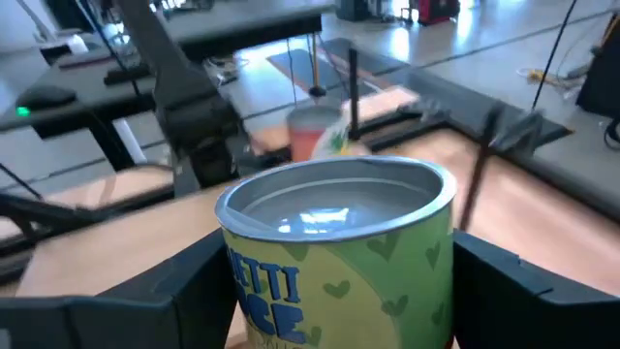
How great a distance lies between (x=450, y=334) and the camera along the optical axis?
0.257 feet

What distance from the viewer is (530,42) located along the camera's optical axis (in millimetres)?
3058

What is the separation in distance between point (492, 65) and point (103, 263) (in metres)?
3.219

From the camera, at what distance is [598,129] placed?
1792mm

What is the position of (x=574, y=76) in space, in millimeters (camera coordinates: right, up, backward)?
(1960, 740, -2276)

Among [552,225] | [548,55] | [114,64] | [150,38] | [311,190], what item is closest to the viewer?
[311,190]

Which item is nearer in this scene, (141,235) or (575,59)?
(141,235)

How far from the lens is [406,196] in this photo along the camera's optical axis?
0.305 feet

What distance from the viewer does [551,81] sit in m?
2.311

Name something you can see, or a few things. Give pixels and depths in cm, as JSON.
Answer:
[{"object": "green-labelled can", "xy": [338, 241], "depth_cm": 5.9}]

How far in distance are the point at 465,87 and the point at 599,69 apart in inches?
31.57

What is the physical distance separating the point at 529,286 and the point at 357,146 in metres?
0.376

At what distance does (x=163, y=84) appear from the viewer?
0.344 metres

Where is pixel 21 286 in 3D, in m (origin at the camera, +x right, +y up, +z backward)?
(-0.276, -0.106, -0.301)

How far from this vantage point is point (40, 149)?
2.511 metres

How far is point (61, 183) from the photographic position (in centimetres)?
209.3

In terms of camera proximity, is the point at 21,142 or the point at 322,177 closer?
the point at 322,177

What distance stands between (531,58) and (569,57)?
263mm
